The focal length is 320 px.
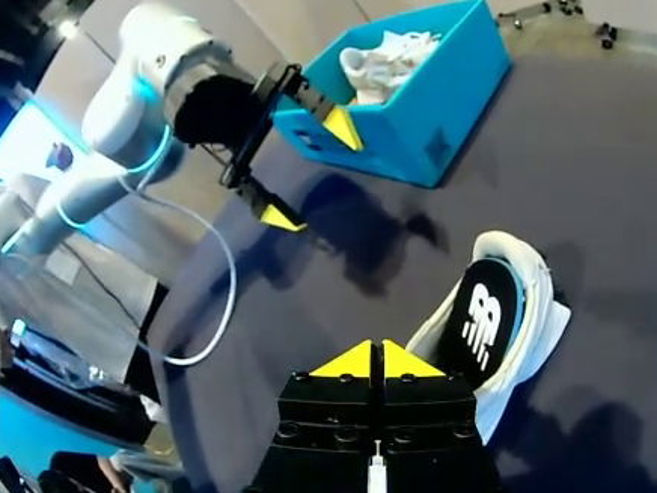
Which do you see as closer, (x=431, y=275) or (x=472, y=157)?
(x=431, y=275)

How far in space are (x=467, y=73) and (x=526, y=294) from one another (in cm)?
34.1

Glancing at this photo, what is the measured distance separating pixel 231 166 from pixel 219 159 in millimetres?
1496

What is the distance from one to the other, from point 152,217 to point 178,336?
1.274 m

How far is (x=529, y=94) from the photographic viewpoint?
0.369 m

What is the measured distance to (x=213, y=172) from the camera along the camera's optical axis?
172.8 cm

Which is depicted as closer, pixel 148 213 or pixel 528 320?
pixel 528 320

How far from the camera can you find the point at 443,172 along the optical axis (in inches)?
15.94

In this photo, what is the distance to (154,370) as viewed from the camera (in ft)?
2.227

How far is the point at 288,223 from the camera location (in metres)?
0.286

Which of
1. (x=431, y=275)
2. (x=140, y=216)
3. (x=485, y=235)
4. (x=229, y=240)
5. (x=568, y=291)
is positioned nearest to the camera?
(x=485, y=235)

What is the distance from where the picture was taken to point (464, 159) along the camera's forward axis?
39.3 cm

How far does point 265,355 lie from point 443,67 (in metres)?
0.469

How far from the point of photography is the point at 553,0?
145.9cm

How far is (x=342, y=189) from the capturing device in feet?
1.746

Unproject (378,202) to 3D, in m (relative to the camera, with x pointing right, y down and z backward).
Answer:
(0.074, -0.064, -0.459)

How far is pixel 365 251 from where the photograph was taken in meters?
0.427

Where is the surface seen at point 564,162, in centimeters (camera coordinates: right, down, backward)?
(27.5, -9.8, -28.9)

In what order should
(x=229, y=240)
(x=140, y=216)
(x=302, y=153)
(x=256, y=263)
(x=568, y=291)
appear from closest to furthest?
(x=568, y=291) → (x=256, y=263) → (x=302, y=153) → (x=229, y=240) → (x=140, y=216)

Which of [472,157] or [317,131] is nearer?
[472,157]

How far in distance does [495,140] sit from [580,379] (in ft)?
1.057

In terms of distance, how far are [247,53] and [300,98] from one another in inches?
61.40

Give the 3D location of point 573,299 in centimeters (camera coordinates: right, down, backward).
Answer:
(22.0, 5.3, -22.5)
